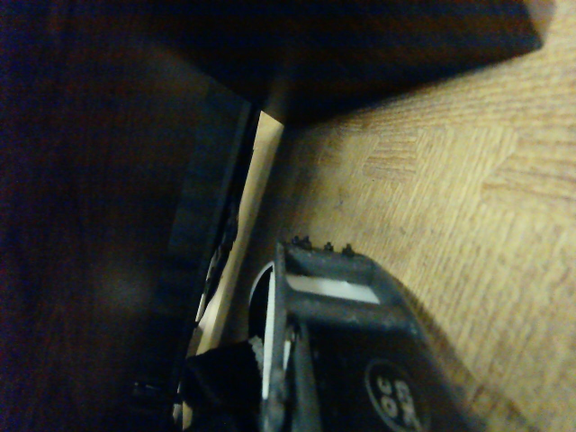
Is the spot at <399, 28> in excess of 10 cm from the lens? Write 1 for yes and 0 for no. -> 0
Can you tell me whether the spot at <278, 166> or the spot at <497, 29> is closer to the camera? -> The spot at <497, 29>.
Give me the direct distance from the spot at <469, 35> to the spot at <236, 292>. (in cm) -> About 29.9 cm.
Kindly provide the distance between the spot at <460, 14> and the spot at <497, 29>. (in cm) -> About 0.9 cm.
Who's closer to the camera, the spot at <274, 206> or the spot at <236, 292>? -> The spot at <274, 206>.
How far is the spot at <460, 14> from me, looking through this camera? (in cm) -> About 6.3 cm.
Estimate the distance between the camera and the spot at <469, 35>. (in cm) -> About 6.7 cm.
